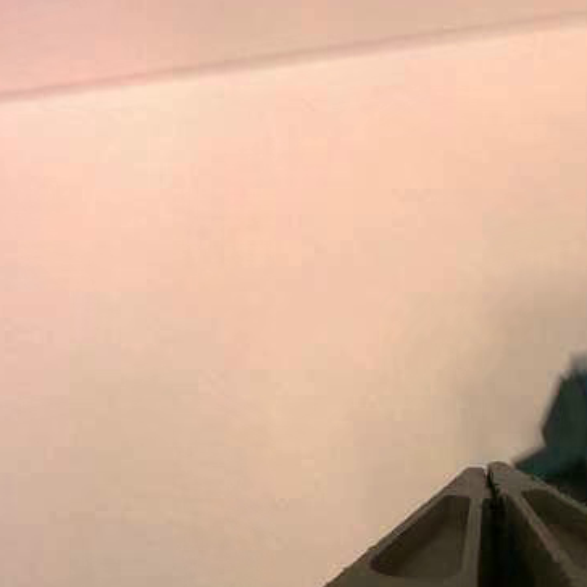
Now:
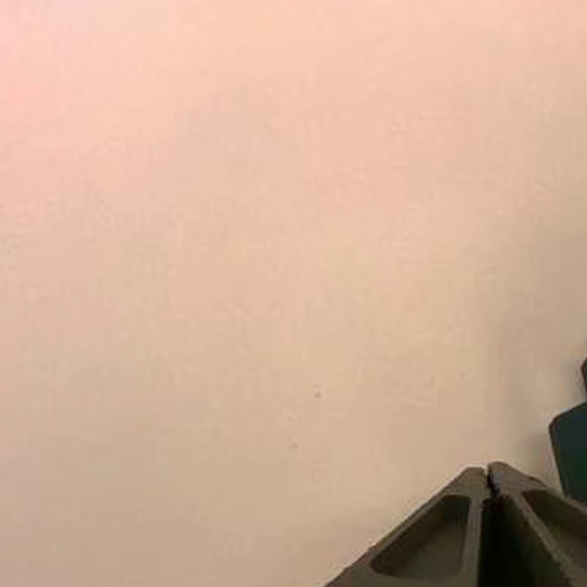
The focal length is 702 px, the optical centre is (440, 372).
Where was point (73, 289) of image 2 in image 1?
[70, 365]
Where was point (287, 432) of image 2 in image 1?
[269, 493]
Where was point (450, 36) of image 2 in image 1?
[417, 143]
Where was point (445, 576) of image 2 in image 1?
on the gripper
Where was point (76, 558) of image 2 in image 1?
out of view
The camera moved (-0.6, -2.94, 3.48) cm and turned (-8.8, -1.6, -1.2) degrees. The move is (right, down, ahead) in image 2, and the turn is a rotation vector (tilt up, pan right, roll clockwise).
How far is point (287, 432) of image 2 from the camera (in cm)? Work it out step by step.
Same point in image 1: (269, 493)
Lens distortion: small
Corrected for the turn = (269, 493) rotated by (8.8, 1.6, 1.2) degrees = (291, 380)
Disparity in y = 380 - 432 = -52 px
Pixels from centre = 380 - 372 = 8 px
Depth = (focal length · move down - pixels from centre · move ahead) / disparity = (702 · (-2.94) - 8 · 3.48) / (-52) = (-2063.88 - 27.84) / (-52) = -2091.72 / (-52) = 40.2 cm
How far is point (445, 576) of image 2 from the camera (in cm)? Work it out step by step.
Same point in image 1: it moves with the camera, so can't triangulate
Estimated depth ≈ 8.8 cm
